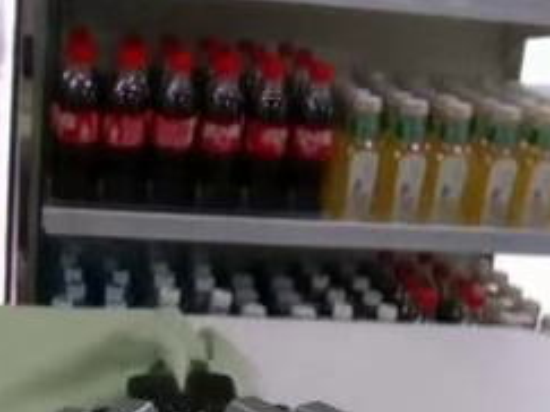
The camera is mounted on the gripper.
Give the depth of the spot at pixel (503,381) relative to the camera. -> The camera is 560mm from the spot at pixel (503,381).
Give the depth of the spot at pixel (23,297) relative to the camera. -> The camera is 1018mm from the spot at pixel (23,297).
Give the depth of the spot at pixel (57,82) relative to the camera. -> The camera is 1061mm from the spot at pixel (57,82).
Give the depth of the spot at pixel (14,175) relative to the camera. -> The camera is 922mm from the spot at pixel (14,175).
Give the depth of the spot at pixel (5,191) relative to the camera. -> The camera is 919mm from the spot at pixel (5,191).
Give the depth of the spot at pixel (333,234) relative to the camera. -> The camera is 1154mm from the spot at pixel (333,234).
